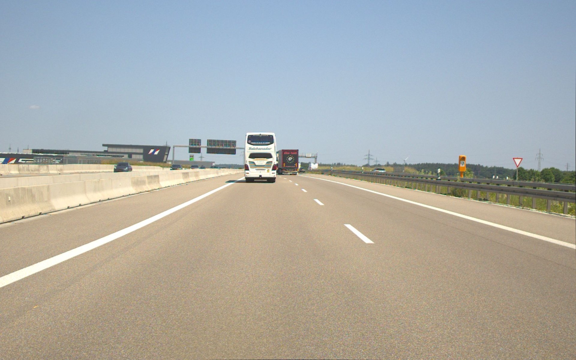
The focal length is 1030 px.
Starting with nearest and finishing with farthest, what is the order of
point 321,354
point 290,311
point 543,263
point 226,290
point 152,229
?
point 321,354 < point 290,311 < point 226,290 < point 543,263 < point 152,229

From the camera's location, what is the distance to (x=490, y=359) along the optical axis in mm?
8022

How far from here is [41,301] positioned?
11.2 m

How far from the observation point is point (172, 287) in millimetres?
12627

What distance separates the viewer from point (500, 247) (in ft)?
62.6

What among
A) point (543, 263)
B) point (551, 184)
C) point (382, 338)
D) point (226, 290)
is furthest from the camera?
point (551, 184)

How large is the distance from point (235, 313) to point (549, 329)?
3.10 meters

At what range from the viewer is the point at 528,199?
128 feet

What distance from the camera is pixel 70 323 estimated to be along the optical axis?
32.1 ft

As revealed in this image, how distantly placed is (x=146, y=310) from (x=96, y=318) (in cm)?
75

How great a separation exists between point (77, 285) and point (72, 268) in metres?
1.92

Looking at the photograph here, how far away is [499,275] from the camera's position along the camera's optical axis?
47.1ft

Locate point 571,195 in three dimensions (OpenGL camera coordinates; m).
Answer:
(8.97, -0.60, -32.32)

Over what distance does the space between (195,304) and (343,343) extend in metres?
2.80

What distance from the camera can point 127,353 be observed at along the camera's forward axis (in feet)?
27.1

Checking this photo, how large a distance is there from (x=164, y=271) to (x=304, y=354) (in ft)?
21.5

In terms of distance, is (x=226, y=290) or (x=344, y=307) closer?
(x=344, y=307)

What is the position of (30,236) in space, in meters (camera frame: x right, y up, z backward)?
(-5.13, -1.20, -20.61)

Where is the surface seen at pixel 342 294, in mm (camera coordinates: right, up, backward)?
(659, -1373, -12061)

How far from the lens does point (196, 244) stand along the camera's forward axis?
19.1 m

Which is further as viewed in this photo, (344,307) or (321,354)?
(344,307)

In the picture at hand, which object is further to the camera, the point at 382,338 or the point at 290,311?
the point at 290,311

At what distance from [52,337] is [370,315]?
3205mm
